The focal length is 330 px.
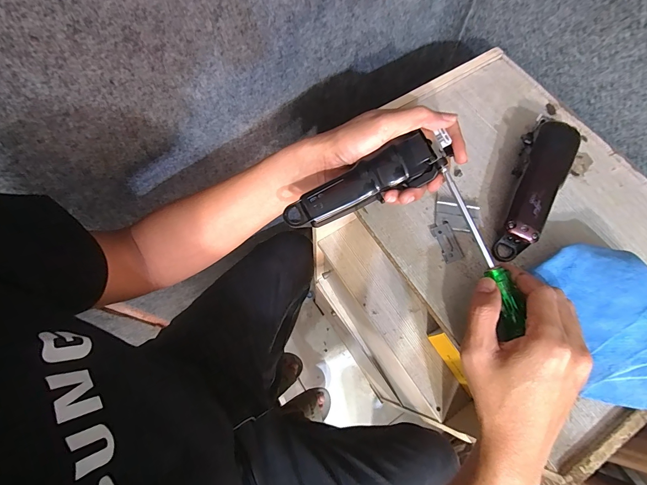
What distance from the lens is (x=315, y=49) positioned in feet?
1.500

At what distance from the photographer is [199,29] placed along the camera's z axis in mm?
347

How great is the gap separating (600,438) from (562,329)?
0.124 meters

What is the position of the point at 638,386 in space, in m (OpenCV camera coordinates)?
(0.270, 0.124, 0.285)

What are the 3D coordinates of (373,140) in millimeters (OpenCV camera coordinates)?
(47, -96, 312)

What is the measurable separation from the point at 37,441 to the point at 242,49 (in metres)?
0.405

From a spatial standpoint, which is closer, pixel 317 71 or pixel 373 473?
pixel 317 71

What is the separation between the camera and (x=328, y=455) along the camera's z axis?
56.6cm

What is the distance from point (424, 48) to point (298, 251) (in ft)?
1.493

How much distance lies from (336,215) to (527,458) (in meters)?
0.248

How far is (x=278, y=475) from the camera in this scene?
1.700 feet

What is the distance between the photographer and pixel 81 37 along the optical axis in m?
0.294

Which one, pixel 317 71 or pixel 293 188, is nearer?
pixel 293 188

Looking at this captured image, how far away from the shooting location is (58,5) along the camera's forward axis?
0.882ft

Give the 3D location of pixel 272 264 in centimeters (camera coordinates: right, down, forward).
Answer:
(-10.8, 4.6, 70.5)

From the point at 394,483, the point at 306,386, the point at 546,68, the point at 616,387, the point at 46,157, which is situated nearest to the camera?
the point at 616,387

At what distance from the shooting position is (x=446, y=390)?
1.816 ft

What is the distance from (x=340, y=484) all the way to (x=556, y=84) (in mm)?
667

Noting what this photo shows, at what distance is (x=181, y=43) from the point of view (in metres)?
0.350

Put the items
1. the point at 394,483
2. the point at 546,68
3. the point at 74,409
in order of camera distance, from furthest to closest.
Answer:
the point at 394,483, the point at 546,68, the point at 74,409

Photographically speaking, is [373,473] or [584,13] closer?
[584,13]

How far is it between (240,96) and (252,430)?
0.504 metres

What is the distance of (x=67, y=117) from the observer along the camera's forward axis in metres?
0.340
